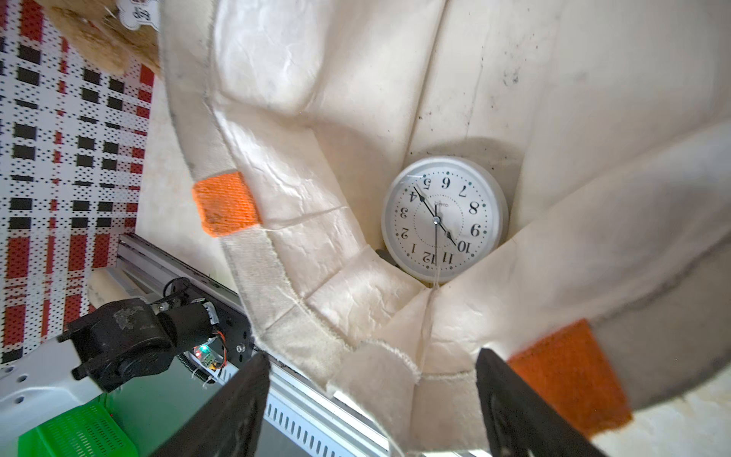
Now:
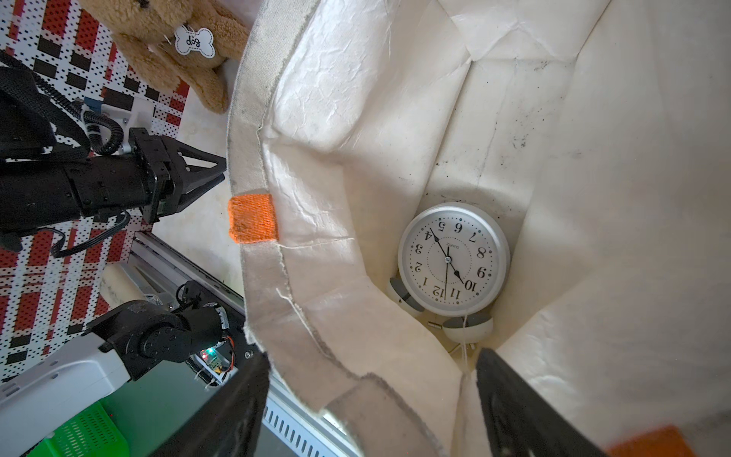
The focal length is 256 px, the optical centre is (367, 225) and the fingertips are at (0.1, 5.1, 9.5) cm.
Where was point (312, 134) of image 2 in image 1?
[270, 95]
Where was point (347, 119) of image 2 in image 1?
[308, 69]
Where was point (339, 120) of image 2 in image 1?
[298, 72]
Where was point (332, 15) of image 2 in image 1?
out of view
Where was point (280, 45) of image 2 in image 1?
out of view
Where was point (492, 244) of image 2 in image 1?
[485, 196]
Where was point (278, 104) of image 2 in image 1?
[220, 61]
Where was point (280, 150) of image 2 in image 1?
[238, 117]
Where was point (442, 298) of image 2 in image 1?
[433, 264]
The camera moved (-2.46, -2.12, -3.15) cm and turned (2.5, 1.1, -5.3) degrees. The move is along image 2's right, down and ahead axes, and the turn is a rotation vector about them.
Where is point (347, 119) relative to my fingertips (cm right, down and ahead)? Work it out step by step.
In image 1: (308, 69)
Lens distortion: small
Corrected for the turn = (308, 69) rotated by (-2.5, -1.1, 5.3) degrees = (318, 78)
Shift in y = 78 - 119 = -41 px
Pixels from centre = 78 - 225 = -147 px
Depth = (focal length * move down - pixels from centre * move ahead) / shift = (256 * (-2.12) - (-147) * (-3.15)) / (-41) = (-542.72 - 463.05) / (-41) = -1005.77 / (-41) = 24.5 cm
Right of the camera ~ -1.9 cm
Down from the camera ~ -9.5 cm
From the fingertips = (right, down, depth) - fingertips = (-1.9, -9.5, 24.5) - (0.1, 5.1, 9.5) = (-2.0, -14.6, 15.0) cm
Would the fingertips close on that exact spot? no
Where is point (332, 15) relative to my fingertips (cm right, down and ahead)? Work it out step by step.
In image 1: out of view, so can't triangulate
Estimated depth ~ 17.2 cm
Right of the camera ~ -2.3 cm
Down from the camera ~ -13.2 cm
From the fingertips = (right, down, depth) - fingertips = (-2.3, -13.2, 17.2) - (0.1, 5.1, 9.5) = (-2.4, -18.3, 7.7) cm
Would the fingertips close on that exact spot? no
